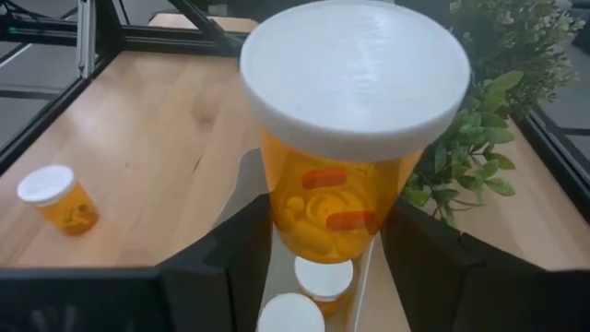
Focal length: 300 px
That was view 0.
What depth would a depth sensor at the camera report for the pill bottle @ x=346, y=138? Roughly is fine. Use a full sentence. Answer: The camera's distance to the pill bottle @ x=346, y=138 comes out to 2 inches.
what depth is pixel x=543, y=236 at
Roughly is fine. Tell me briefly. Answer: Pixel x=543, y=236 sits 14 inches from the camera.
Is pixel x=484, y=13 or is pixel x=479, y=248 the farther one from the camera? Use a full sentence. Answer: Ranking pixel x=484, y=13 and pixel x=479, y=248 by depth, the farther comes out as pixel x=484, y=13.
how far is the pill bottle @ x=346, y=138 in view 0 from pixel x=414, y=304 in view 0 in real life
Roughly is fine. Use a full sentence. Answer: Pixel x=414, y=304 in view 0 and the pill bottle @ x=346, y=138 in view 0 are 2 inches apart.
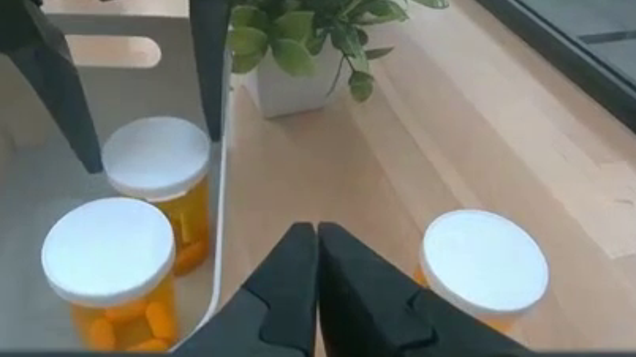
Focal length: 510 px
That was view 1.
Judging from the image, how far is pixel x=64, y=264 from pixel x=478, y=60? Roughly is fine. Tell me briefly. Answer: Pixel x=64, y=264 and pixel x=478, y=60 sit about 15 inches from each other.
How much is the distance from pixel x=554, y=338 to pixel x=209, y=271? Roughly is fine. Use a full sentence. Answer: Measured in 3D, the distance from pixel x=554, y=338 to pixel x=209, y=271 is 7 inches.
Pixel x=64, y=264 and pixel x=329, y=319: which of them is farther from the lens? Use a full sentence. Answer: As for pixel x=64, y=264 and pixel x=329, y=319, the farther away is pixel x=64, y=264.
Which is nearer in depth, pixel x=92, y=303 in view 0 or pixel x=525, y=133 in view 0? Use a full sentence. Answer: In the comparison between pixel x=92, y=303 in view 0 and pixel x=525, y=133 in view 0, the closer to the camera is pixel x=92, y=303 in view 0.
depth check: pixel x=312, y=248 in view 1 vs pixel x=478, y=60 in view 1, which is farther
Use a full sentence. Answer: Measured from the camera, the farther of pixel x=312, y=248 in view 1 and pixel x=478, y=60 in view 1 is pixel x=478, y=60 in view 1.
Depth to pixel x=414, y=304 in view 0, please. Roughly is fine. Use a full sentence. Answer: Along the camera's viewing axis, pixel x=414, y=304 in view 0 is 3 inches out.
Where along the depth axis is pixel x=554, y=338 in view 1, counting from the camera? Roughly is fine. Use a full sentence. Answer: Measured from the camera, pixel x=554, y=338 in view 1 is 10 inches away.
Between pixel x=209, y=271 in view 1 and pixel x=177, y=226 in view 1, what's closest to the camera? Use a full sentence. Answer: Of pixel x=209, y=271 in view 1 and pixel x=177, y=226 in view 1, nearest the camera position is pixel x=177, y=226 in view 1.
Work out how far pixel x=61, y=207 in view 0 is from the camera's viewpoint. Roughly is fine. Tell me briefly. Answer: Pixel x=61, y=207 in view 0 is at a depth of 11 inches.
